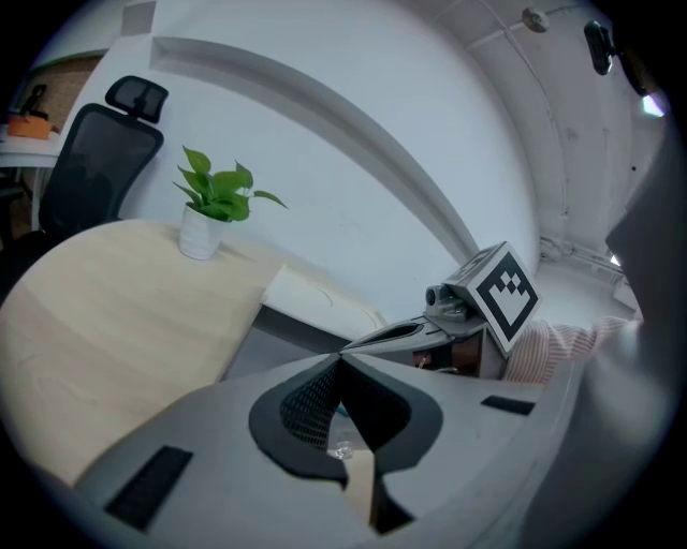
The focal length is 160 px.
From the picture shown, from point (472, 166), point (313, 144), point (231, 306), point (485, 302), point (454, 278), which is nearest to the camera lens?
point (485, 302)

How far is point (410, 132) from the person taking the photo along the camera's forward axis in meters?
0.62

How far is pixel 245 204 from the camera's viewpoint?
267 millimetres

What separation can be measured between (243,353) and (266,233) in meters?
0.68

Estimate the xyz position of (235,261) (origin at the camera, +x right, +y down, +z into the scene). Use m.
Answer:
(-0.280, -0.027, 0.386)

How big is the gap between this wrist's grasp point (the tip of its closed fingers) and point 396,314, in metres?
1.19

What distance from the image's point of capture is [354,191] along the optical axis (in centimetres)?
79.6

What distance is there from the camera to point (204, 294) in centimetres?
22.0

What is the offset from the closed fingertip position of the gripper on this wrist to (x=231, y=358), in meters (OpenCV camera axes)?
(-0.135, 0.048, 0.044)

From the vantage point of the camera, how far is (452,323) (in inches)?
4.66

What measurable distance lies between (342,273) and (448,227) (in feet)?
2.85

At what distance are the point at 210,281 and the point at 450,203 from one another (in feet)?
3.76

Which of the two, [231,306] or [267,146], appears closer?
[231,306]

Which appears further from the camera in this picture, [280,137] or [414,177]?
[414,177]

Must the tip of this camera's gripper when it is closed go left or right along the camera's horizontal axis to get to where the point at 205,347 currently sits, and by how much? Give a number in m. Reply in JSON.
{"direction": "left", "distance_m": 0.167}

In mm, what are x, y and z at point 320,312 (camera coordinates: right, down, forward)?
(-32, 63, 241)

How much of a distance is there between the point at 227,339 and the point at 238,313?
63mm

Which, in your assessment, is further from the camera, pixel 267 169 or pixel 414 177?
pixel 414 177

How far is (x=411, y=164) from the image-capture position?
28.40 inches

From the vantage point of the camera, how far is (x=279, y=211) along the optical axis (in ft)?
2.38

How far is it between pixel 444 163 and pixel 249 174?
39.21 inches

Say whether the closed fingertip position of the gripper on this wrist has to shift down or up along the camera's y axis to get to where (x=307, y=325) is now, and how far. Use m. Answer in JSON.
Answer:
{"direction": "down", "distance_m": 0.027}

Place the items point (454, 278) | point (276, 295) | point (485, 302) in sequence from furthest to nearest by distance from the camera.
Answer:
point (276, 295) → point (454, 278) → point (485, 302)

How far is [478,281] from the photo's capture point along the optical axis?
0.329 ft

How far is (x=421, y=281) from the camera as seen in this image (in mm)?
1148

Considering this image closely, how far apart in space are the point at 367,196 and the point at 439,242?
666 millimetres

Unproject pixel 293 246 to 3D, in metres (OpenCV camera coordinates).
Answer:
(-0.242, -0.128, 0.799)
